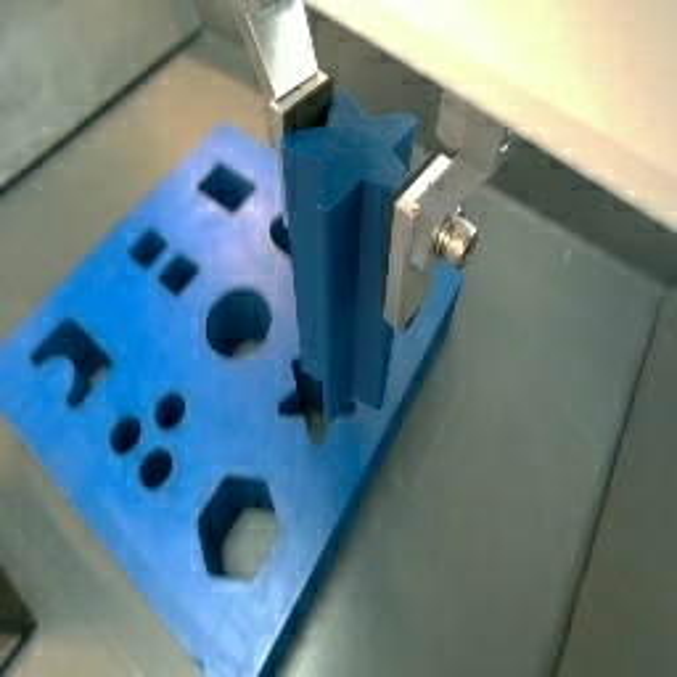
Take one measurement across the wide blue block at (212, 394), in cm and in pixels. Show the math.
Physical size: about 23.1 cm
Endpoints: (57, 290), (360, 493)
Size in the image = sqrt((360 - 57)^2 + (493 - 290)^2) = 365 px
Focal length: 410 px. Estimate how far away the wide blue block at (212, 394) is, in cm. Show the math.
Distance = focal length * physical size / size in the image = 410 * 23.1 / 365 = 25.9 cm
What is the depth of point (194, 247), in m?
0.30
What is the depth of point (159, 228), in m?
0.30
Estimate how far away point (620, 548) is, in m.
0.24
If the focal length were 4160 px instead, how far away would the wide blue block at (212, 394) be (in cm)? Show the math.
Distance = focal length * physical size / size in the image = 4160 * 23.1 / 365 = 263.3 cm
